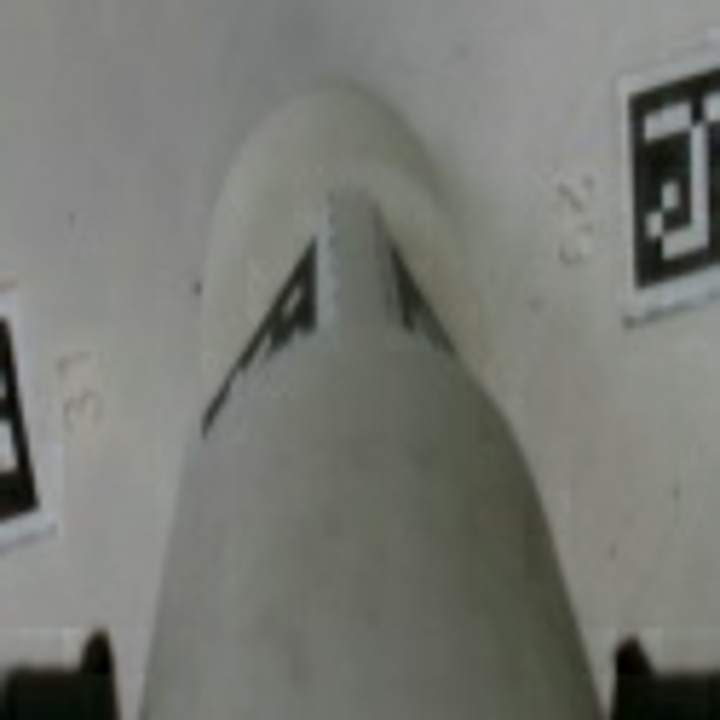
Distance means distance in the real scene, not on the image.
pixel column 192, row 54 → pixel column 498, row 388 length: 6.0 centimeters
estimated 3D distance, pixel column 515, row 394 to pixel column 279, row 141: 4.8 centimeters
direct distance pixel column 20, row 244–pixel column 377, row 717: 10.0 centimeters
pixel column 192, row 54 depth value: 14.0 centimeters
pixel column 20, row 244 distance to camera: 14.3 centimeters
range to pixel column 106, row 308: 14.6 centimeters
